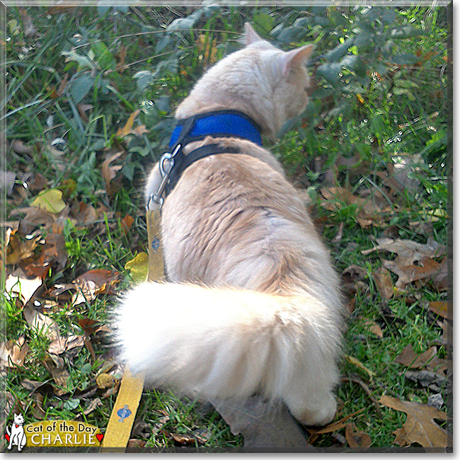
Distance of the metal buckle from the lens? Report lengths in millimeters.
665 mm
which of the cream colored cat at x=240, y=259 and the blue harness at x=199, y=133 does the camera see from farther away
The blue harness
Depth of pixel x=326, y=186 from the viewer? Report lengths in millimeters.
851 mm
